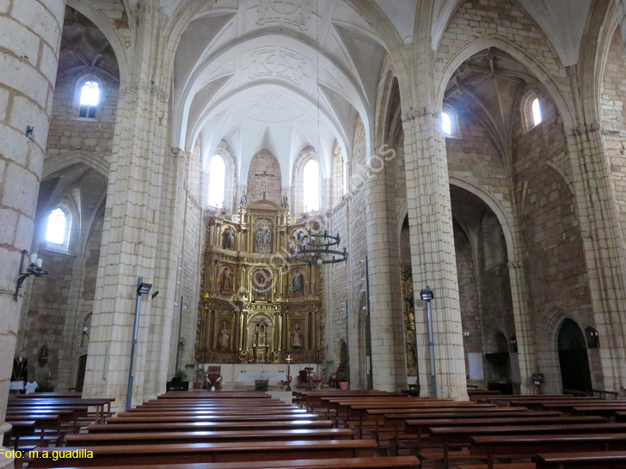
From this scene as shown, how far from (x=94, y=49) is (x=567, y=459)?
20.1 metres

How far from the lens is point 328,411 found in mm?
10696

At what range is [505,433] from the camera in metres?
4.70

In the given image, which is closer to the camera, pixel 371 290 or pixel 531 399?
pixel 531 399

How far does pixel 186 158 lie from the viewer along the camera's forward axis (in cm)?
2293

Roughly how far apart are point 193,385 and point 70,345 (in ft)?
18.7

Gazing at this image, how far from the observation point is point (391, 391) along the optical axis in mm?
16349

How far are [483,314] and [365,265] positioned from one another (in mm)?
6847

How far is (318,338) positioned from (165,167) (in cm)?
1316

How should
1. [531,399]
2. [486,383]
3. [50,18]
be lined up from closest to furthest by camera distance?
[50,18]
[531,399]
[486,383]

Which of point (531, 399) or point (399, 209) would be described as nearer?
point (531, 399)

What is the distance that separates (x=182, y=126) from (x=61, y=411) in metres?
14.6

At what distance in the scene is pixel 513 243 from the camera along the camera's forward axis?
1948 cm

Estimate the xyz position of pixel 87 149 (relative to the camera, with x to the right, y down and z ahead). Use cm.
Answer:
(-872, -331, 1811)

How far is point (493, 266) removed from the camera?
22204 millimetres

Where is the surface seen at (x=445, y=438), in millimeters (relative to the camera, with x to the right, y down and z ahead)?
(1368, 2104, 4835)

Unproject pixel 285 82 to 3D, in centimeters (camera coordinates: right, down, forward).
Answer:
(-140, -788, 2420)

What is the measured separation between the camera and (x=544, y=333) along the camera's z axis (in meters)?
17.8

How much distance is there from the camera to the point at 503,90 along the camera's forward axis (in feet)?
65.7

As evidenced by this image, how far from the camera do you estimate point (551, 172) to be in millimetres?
17986

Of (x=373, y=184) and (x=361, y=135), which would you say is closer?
(x=373, y=184)

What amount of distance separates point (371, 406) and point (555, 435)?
3.45 meters

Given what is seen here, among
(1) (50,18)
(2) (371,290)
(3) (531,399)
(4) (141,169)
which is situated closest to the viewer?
(1) (50,18)
